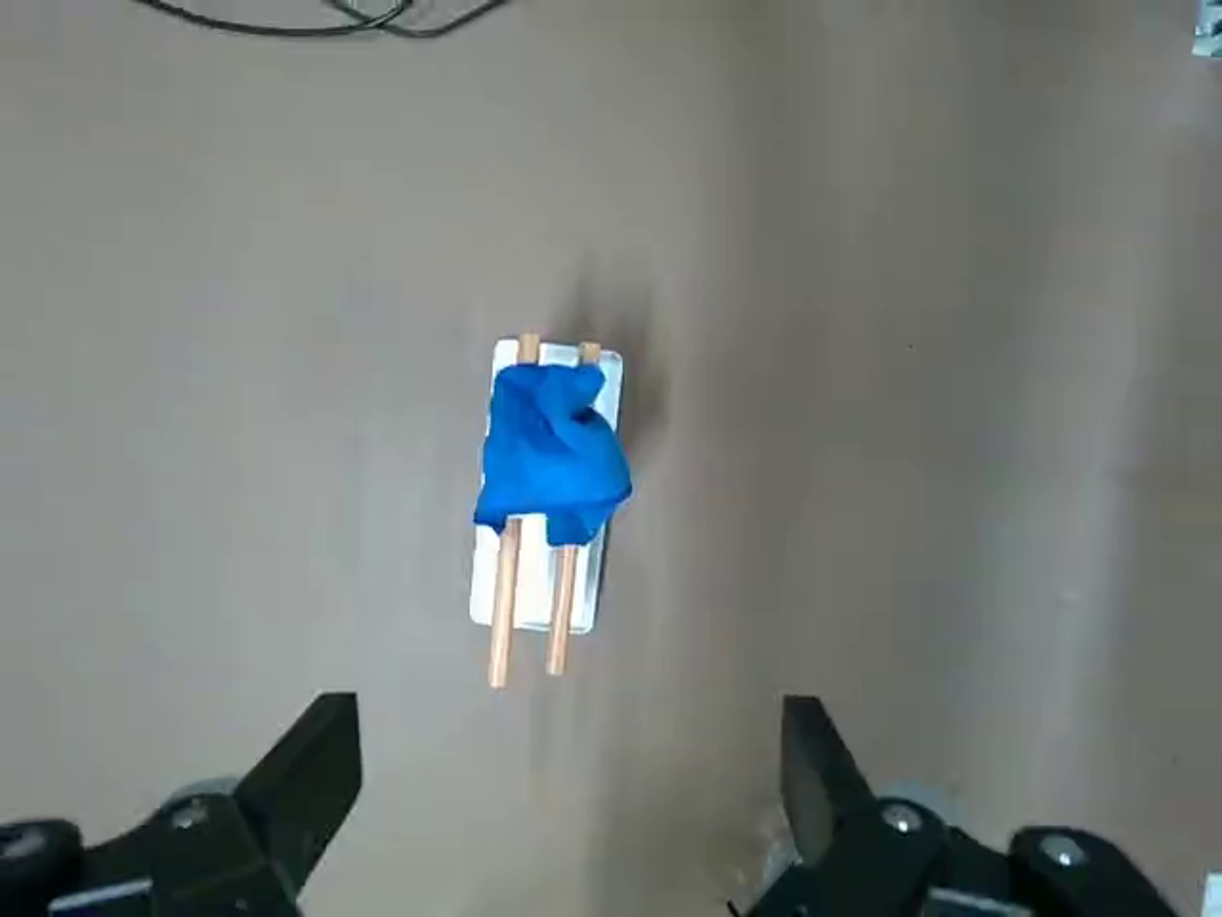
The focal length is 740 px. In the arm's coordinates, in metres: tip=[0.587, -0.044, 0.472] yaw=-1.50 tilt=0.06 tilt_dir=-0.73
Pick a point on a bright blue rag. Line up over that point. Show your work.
Bright blue rag: pixel (554, 457)
Where the gripper would land: (587, 512)
Gap right in the picture ≈ -0.019 m
Gap up in the picture ≈ 0.034 m
Picture right, in the arm's axes = (cos(yaw), sin(yaw)) = (cos(-1.50), sin(-1.50)) = (0.071, -0.997)
Picture up, in the arm's axes = (-sin(yaw), cos(yaw)) = (0.997, 0.071)
Move = gap right * picture right + gap up * picture up = -0.019 * (0.071, -0.997) + 0.034 * (0.997, 0.071) = (0.033, 0.021) m
New position = tip + move = (0.587, -0.044) + (0.033, 0.021) = (0.620, -0.023) m
Length of the move = sqrt(0.033^2 + 0.021^2) = 0.039 m
Lined up to begin with (within 0.02 m)? 0.039 >= 0.02, so no
